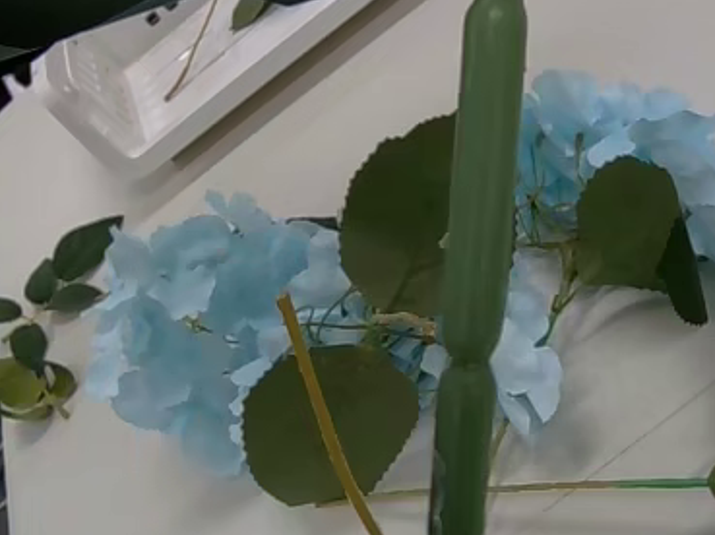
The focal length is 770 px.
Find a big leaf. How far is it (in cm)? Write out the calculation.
Position in the image: (394, 221)
Opposite edges: (387, 310), (401, 138)
Size in pixels = √((401 − 387)² + (310 − 138)²) = 173 px
Physical size ≈ 8.1 cm
Depth = focal length × physical size / size in pixels = 770 × 8.1 / 173 = 36.1 cm
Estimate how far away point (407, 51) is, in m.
0.603
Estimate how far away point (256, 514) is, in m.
0.430
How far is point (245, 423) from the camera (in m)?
0.367
